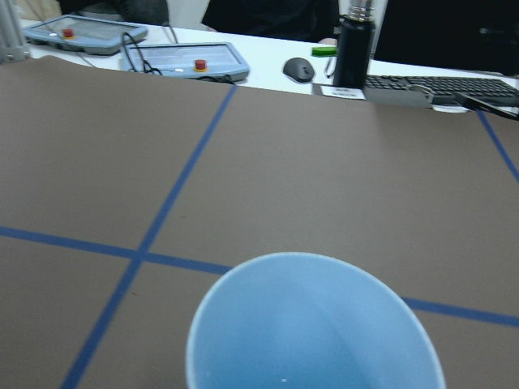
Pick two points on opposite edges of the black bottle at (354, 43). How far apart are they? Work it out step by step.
True size ≈ 6.2 cm
Opposite edges: (338, 40), (371, 46)
Size in pixels = √((371 - 338)² + (46 - 40)²) = 34 px
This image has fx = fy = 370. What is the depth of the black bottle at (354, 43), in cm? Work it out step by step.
Distance from the camera = focal length · true size / size in pixels = 370 · 6.2 / 34 = 67.5 cm
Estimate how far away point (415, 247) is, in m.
0.352
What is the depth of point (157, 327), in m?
0.271
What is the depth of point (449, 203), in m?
0.409
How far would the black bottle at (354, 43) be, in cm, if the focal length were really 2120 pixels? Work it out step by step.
Distance from the camera = focal length · true size / size in pixels = 2120 · 6.2 / 34 = 386.6 cm
